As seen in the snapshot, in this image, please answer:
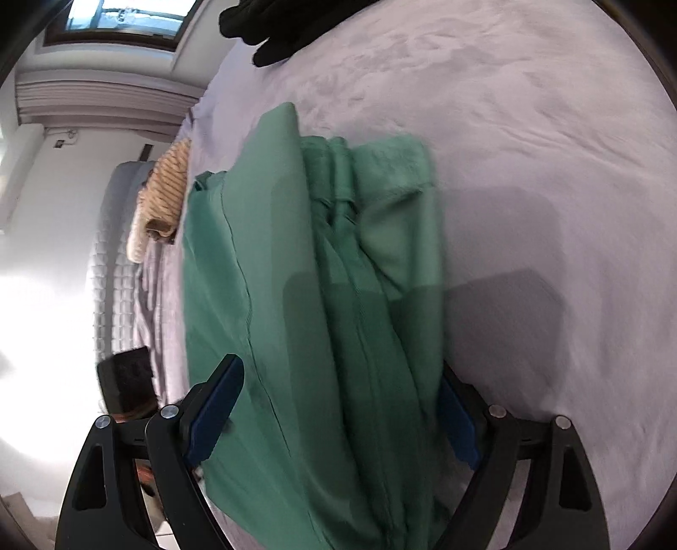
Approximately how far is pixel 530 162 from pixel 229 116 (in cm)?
50.4

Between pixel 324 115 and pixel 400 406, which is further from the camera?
pixel 324 115

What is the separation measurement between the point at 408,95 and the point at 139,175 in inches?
72.49

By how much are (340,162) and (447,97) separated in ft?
0.198

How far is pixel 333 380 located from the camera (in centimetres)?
8.3

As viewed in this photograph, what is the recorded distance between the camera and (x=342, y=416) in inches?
3.31

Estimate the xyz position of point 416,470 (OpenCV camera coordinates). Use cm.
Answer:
(3.2, 7.0, 7.8)

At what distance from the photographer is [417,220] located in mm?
91

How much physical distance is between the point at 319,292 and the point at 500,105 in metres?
0.104

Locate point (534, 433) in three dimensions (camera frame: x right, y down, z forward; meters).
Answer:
(0.064, 0.046, 0.054)

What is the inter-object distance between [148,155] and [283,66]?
6.844ft

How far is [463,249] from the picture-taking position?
0.084 meters

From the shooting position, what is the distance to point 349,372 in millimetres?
85

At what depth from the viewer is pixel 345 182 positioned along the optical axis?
0.343ft

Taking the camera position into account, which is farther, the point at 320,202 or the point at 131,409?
the point at 131,409

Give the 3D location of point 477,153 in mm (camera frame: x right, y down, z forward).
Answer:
(54, -51, 78)

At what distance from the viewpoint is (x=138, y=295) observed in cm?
92.9

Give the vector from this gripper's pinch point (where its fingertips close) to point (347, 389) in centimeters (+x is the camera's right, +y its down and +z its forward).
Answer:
(0.4, -0.2, -4.5)

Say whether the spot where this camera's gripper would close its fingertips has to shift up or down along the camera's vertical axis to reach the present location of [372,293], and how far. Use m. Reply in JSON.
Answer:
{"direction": "up", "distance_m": 0.034}

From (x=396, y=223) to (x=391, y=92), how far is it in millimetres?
84

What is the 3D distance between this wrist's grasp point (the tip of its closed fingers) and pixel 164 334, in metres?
0.958

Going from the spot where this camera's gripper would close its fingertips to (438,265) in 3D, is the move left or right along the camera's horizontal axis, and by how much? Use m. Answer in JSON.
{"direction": "right", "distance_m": 0.036}

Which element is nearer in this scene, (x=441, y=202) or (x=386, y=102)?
(x=441, y=202)

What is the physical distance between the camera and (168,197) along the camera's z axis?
68.6 cm

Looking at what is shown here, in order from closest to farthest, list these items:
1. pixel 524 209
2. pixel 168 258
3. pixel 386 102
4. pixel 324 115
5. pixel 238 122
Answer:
pixel 524 209
pixel 386 102
pixel 324 115
pixel 238 122
pixel 168 258

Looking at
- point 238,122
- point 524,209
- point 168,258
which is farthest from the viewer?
point 168,258

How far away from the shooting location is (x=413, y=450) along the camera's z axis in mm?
80
